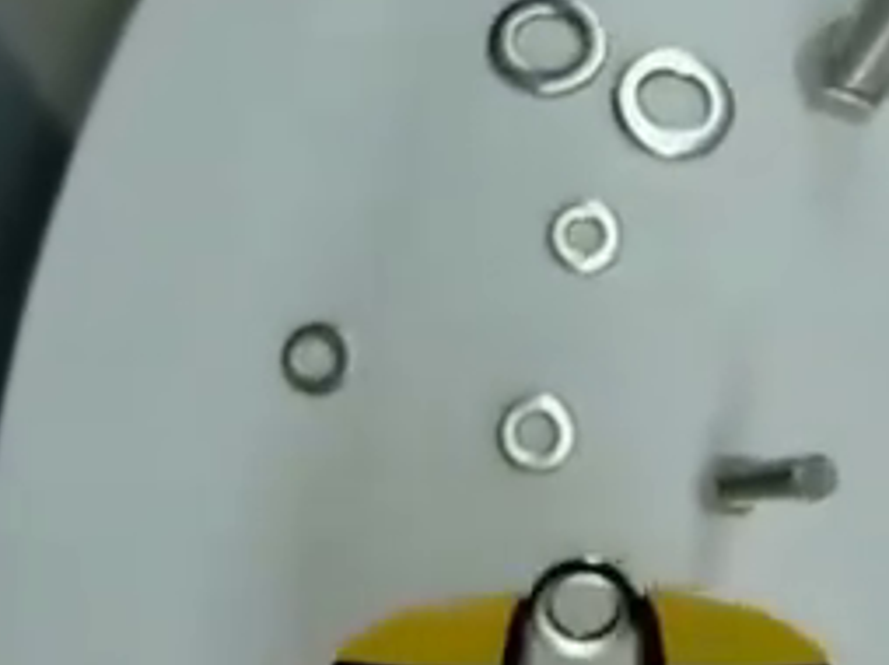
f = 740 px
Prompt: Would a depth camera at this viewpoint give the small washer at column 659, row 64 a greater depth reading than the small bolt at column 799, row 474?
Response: Yes

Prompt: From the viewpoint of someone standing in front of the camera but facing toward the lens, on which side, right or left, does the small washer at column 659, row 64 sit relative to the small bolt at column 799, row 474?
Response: Right

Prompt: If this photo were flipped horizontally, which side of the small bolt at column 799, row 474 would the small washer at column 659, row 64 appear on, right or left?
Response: Right

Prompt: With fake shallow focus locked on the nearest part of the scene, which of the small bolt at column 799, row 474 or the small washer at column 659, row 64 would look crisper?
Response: The small bolt

